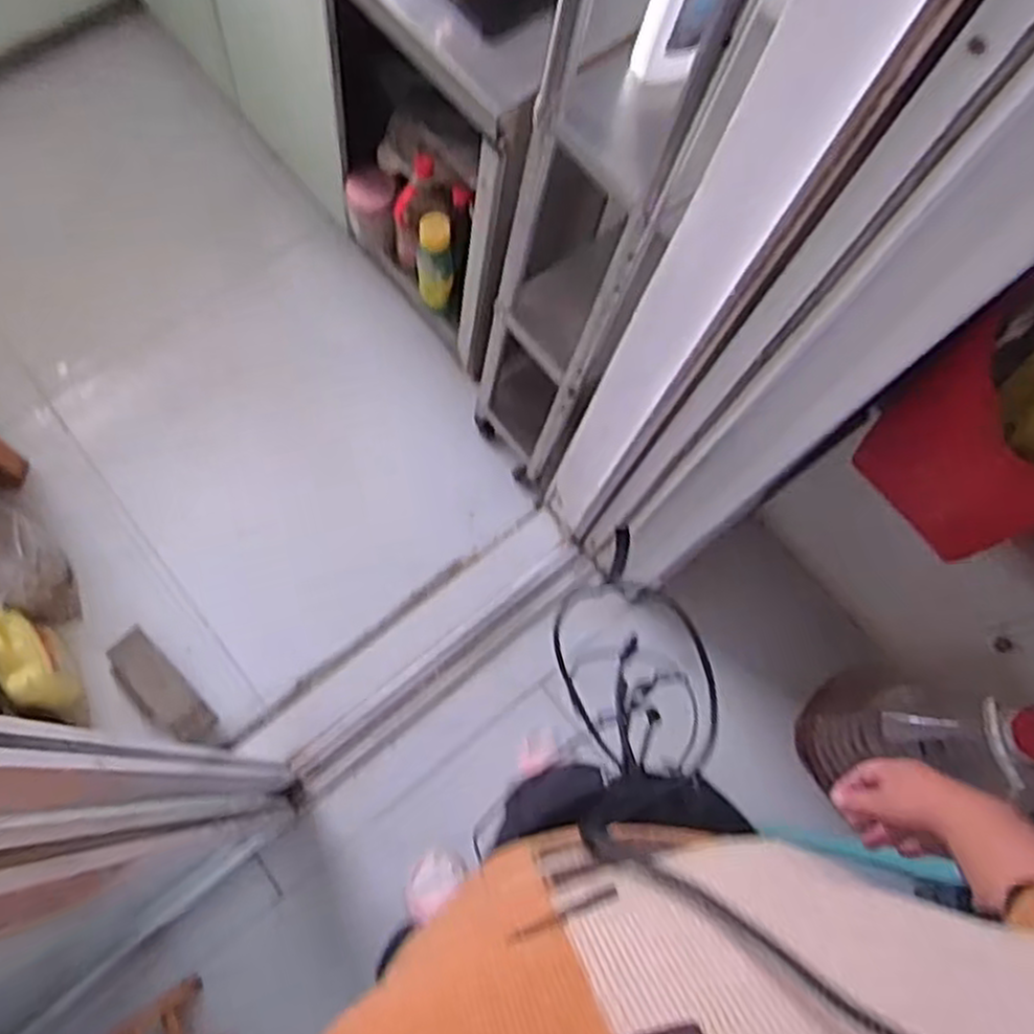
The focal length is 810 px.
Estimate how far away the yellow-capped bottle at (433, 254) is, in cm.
148.1
